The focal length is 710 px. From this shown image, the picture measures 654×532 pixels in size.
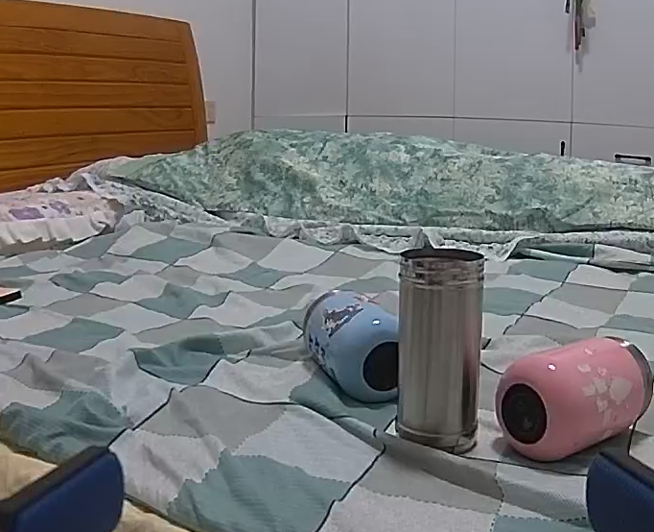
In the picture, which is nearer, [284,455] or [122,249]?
[284,455]

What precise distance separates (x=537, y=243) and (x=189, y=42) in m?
1.69

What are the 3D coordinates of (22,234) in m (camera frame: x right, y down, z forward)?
(-0.580, -0.061, 1.274)

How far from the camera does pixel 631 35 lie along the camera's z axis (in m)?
2.15

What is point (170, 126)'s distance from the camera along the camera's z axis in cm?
233.5

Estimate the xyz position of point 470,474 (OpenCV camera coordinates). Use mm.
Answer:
(96, 141, 462)

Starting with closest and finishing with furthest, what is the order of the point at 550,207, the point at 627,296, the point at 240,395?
the point at 240,395, the point at 627,296, the point at 550,207

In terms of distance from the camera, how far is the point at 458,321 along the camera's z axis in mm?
508

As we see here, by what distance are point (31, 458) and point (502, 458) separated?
1.169ft

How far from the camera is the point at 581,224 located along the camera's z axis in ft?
3.91

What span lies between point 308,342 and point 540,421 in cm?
26.1

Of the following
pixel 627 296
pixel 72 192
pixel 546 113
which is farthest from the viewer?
pixel 546 113

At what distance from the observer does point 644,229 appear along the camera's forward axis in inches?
44.64

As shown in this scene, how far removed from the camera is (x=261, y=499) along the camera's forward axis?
43.3 cm

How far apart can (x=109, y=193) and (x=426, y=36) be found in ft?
4.75

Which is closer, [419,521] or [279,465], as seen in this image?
[419,521]

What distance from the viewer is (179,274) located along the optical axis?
1.11 metres

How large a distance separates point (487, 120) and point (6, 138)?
159.0 centimetres

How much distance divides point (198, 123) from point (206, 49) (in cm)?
35.0

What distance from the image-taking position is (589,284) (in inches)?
40.22

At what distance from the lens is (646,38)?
83.66 inches

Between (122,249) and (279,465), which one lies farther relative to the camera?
(122,249)

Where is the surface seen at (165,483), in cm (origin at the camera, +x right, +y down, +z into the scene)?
(-11.0, 14.6, 46.0)
